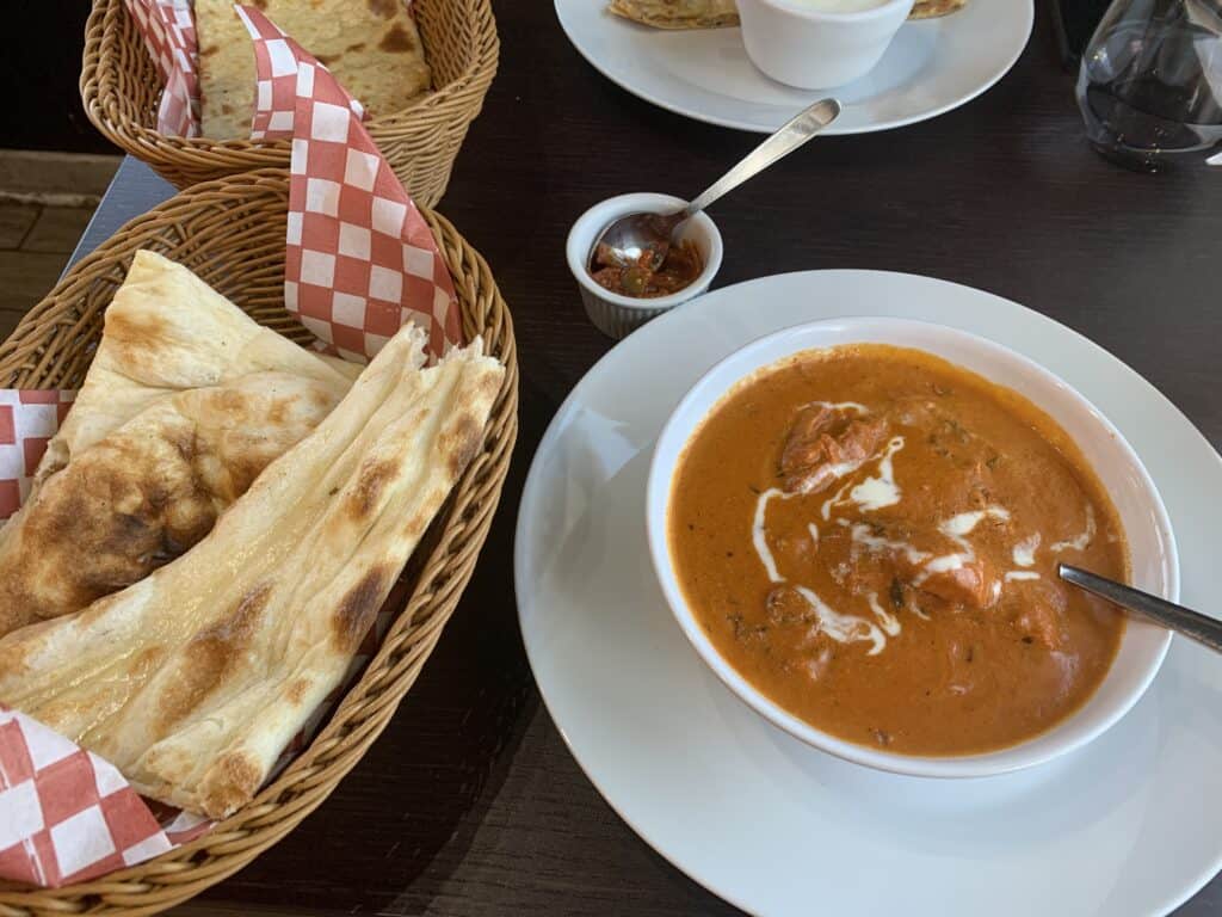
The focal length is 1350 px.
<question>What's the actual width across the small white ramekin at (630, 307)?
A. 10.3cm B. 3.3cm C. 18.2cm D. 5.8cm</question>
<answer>D. 5.8cm</answer>
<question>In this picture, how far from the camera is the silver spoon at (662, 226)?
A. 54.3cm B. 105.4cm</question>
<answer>A. 54.3cm</answer>
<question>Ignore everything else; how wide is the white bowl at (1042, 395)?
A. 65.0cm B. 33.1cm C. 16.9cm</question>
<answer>C. 16.9cm</answer>
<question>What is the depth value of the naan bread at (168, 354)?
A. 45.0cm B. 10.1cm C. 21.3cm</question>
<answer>A. 45.0cm</answer>
